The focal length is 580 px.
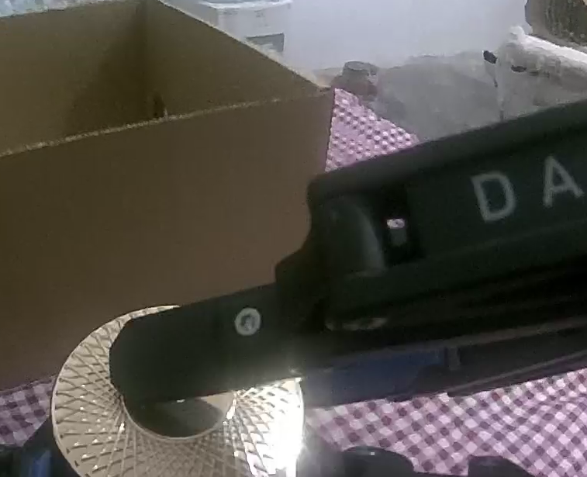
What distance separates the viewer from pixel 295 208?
276mm

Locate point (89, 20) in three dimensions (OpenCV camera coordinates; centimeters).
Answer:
(-13.4, -15.3, 36.2)

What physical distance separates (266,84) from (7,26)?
189 mm

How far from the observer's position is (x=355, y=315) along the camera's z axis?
3.08 inches

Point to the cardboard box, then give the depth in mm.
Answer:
(31, 192), 195 mm

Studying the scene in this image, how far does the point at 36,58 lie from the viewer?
354 millimetres

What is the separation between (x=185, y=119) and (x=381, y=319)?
0.159m

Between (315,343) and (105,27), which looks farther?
(105,27)

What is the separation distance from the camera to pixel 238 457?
11.3 centimetres

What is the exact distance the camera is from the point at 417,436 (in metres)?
0.248

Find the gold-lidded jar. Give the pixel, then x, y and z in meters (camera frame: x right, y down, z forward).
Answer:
[178,448], at (-0.023, 0.043, 0.112)

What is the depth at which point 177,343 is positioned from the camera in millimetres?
107

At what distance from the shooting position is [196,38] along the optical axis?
1.104 ft

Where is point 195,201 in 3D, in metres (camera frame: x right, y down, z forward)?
(-0.040, -0.016, 0.239)

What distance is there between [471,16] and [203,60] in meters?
2.257

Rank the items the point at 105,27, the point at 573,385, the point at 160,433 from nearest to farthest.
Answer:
1. the point at 160,433
2. the point at 573,385
3. the point at 105,27

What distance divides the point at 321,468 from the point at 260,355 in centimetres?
2.9

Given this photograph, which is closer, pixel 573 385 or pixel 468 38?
pixel 573 385

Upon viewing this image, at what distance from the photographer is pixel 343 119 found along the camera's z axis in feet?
1.679
